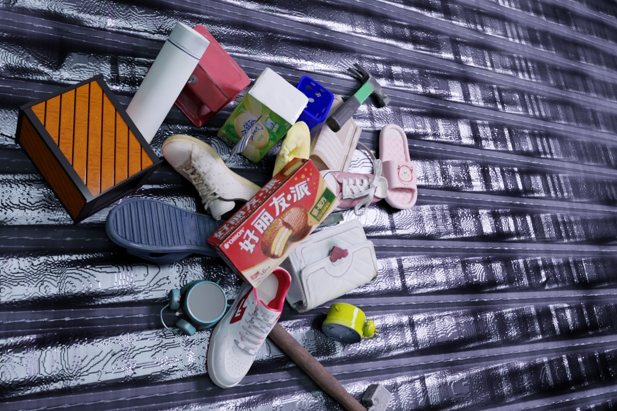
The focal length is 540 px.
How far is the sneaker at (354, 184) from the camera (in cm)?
115.7
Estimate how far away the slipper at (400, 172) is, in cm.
130.6
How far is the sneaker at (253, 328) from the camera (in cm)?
98.0
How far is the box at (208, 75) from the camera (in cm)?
107.2
